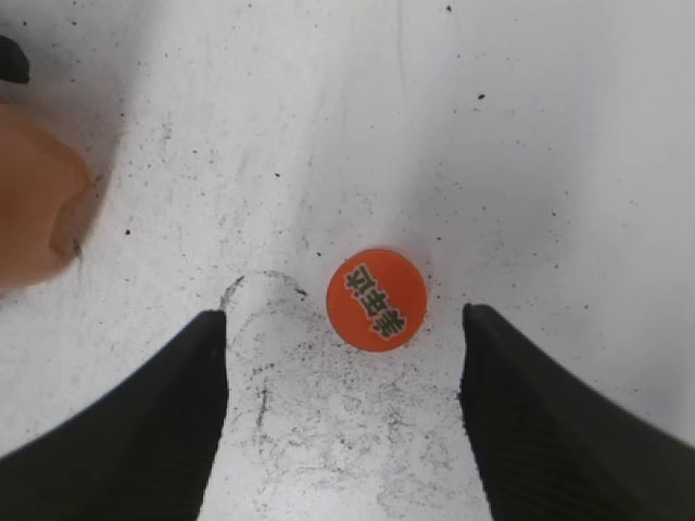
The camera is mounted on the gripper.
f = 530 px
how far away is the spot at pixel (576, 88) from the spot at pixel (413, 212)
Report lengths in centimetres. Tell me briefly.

Around 5.8 cm.

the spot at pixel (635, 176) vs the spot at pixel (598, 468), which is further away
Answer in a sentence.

The spot at pixel (635, 176) is further away.

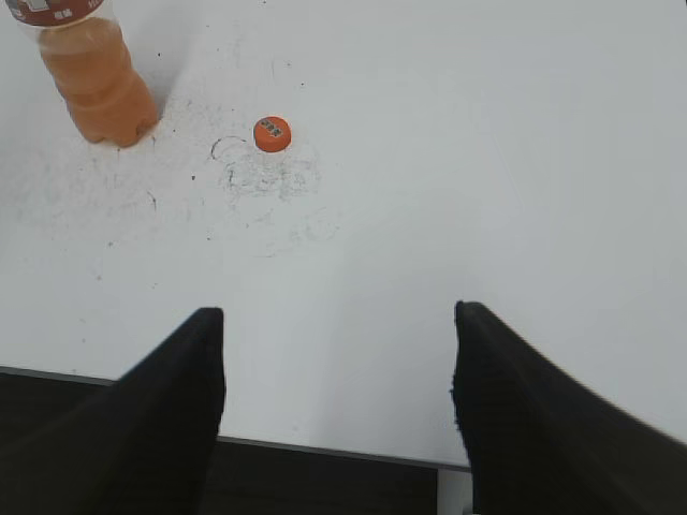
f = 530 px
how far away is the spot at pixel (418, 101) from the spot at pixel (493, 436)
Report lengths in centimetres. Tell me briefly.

Around 38.8 cm.

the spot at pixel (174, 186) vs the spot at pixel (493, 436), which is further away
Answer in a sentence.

The spot at pixel (174, 186) is further away.

